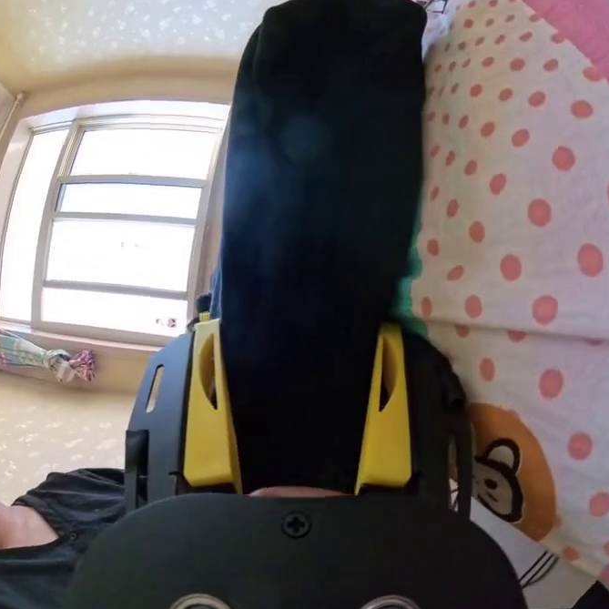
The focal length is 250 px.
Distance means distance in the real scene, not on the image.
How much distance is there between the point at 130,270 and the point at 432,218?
178.9 cm

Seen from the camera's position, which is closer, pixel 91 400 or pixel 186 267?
pixel 91 400

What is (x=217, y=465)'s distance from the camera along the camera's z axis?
57mm

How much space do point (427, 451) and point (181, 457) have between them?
7.0cm

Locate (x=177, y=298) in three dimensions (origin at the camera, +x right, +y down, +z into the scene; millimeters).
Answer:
(-814, -52, 1514)

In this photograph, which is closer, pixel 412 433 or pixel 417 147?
pixel 412 433

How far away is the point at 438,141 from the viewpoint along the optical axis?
0.306 feet

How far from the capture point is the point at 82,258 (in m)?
1.319

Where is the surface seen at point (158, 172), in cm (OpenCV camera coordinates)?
(-95.9, -90.3, 142.9)

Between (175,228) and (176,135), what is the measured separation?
0.702m

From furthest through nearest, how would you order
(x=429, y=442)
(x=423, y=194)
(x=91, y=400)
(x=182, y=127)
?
(x=182, y=127) → (x=91, y=400) → (x=423, y=194) → (x=429, y=442)

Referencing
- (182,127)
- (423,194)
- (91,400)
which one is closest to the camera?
(423,194)

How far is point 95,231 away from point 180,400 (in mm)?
1928

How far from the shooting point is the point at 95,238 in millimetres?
1338

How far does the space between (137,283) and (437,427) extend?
5.858 ft

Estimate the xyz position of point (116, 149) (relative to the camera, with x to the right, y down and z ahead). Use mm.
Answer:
(-1306, -1129, 1328)

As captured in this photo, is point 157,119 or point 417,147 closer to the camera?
point 417,147

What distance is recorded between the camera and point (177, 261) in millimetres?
1518

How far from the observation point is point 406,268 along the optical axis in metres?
0.106

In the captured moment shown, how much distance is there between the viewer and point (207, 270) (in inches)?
55.20

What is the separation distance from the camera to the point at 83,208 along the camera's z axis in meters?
1.291

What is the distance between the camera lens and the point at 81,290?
52.15 inches

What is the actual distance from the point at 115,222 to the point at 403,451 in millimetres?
1916
